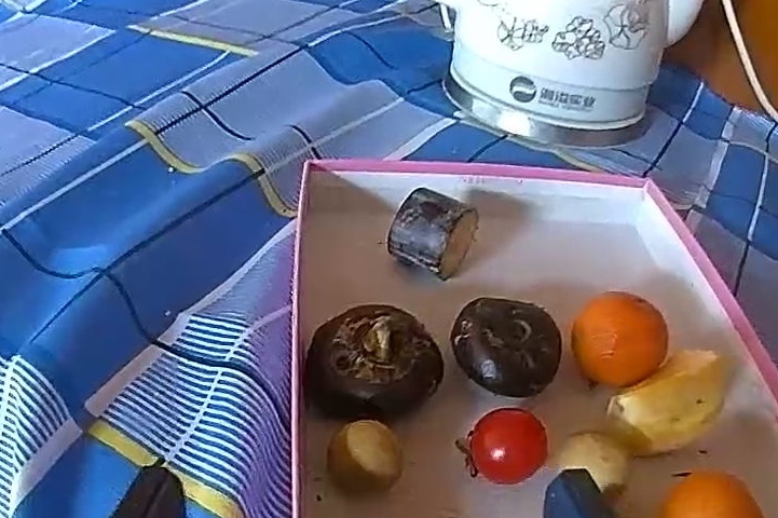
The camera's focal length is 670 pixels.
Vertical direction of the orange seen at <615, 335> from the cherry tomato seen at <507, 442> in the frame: up
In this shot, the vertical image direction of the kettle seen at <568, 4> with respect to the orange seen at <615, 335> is up.
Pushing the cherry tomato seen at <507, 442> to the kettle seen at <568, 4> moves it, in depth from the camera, farther
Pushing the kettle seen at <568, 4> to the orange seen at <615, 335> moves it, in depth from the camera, closer
